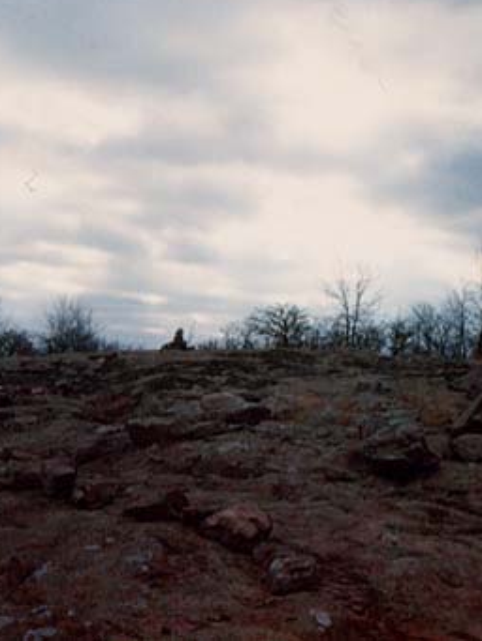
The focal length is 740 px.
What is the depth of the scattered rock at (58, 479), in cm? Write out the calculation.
Edge pixels: (60, 458), (60, 499)
Physical size ~ 32.4 cm
Apparent size = 499 - 458 = 41 px
Depth = focal length * physical size / apparent size = 740 * 32.4 / 41 = 584.8 cm
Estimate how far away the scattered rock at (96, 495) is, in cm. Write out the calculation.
Edge pixels: (70, 496), (120, 493)
Physical size ~ 37.5 cm
Apparent size = sqrt((120 - 70)**2 + (496 - 493)**2) = 50 px
Depth = focal length * physical size / apparent size = 740 * 37.5 / 50 = 555.0 cm
